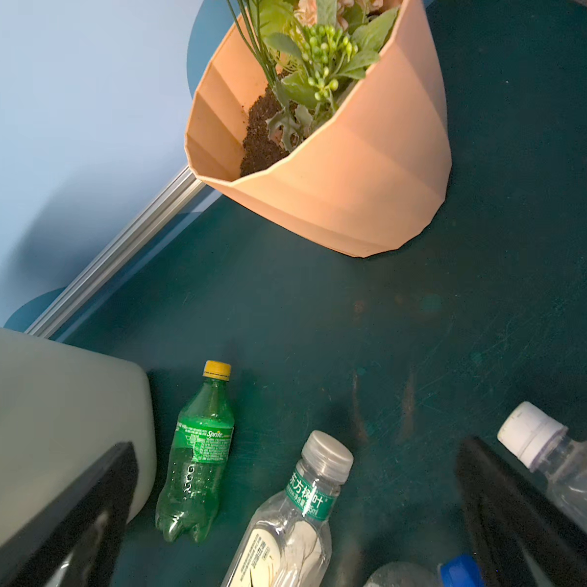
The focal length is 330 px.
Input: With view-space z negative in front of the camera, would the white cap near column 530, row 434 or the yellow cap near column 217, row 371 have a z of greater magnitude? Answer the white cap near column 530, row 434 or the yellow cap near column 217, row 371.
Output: the yellow cap
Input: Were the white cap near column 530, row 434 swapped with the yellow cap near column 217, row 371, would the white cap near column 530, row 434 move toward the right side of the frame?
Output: no
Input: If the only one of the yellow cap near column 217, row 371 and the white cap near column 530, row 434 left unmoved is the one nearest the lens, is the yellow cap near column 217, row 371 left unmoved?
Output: no
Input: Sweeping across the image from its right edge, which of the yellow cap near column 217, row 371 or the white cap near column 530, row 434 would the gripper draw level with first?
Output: the white cap
